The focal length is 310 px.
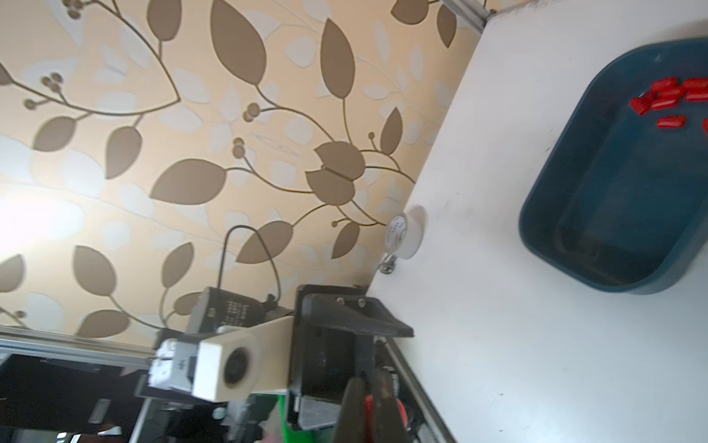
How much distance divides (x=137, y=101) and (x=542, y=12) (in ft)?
2.64

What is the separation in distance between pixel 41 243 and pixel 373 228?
0.73 meters

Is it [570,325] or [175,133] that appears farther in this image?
[175,133]

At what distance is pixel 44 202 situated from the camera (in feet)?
2.11

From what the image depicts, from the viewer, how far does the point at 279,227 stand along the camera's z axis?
787 mm

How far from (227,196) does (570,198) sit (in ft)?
2.20

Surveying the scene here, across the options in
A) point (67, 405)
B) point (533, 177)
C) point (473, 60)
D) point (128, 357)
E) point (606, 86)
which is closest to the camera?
point (606, 86)

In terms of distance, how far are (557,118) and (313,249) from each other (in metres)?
0.60

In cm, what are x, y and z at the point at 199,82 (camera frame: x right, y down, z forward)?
(-32.1, -27.0, 65.2)

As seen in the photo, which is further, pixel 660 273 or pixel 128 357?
pixel 128 357

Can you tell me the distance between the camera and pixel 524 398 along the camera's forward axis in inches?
15.50

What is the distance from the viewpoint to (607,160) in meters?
0.39

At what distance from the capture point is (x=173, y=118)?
65.8 cm

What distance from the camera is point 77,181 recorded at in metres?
0.65

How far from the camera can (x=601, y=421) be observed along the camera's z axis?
317mm

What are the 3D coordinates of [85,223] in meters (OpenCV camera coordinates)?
(-0.569, 0.003, 0.672)

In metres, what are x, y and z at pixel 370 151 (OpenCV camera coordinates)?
(0.047, -0.171, 0.799)

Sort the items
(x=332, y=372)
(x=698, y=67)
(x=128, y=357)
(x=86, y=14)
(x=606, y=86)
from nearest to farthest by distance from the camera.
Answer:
(x=332, y=372) < (x=698, y=67) < (x=606, y=86) < (x=86, y=14) < (x=128, y=357)

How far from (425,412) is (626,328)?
328mm

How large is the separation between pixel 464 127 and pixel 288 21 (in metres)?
0.44

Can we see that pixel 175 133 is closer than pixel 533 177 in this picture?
No

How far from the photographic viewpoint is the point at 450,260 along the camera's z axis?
1.916 ft

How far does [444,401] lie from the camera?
501 mm
